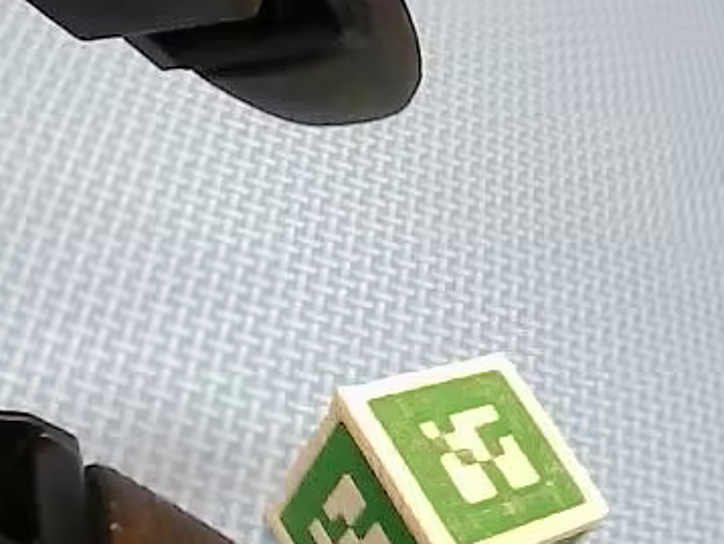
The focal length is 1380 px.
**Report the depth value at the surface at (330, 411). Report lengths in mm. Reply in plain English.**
By my estimate, the surface at (330, 411) is 197 millimetres from the camera.

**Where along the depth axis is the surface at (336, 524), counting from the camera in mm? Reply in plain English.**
Along the camera's viewing axis, the surface at (336, 524) is 198 millimetres out.

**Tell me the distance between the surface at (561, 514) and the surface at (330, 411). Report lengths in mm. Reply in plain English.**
The surface at (561, 514) and the surface at (330, 411) sit about 37 millimetres from each other.

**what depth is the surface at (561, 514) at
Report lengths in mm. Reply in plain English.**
The surface at (561, 514) appears at a camera distance of 195 millimetres.

